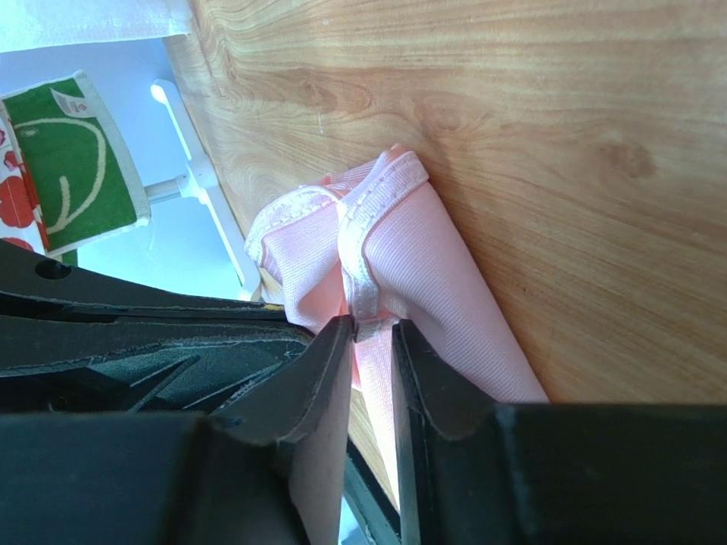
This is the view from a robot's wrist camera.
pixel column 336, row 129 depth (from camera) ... 7 inches.
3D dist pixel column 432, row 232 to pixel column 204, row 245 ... 30 inches.
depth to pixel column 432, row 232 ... 5 inches.
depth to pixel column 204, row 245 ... 32 inches.
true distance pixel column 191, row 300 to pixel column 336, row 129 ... 3 inches.
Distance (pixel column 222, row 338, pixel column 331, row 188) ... 2 inches.
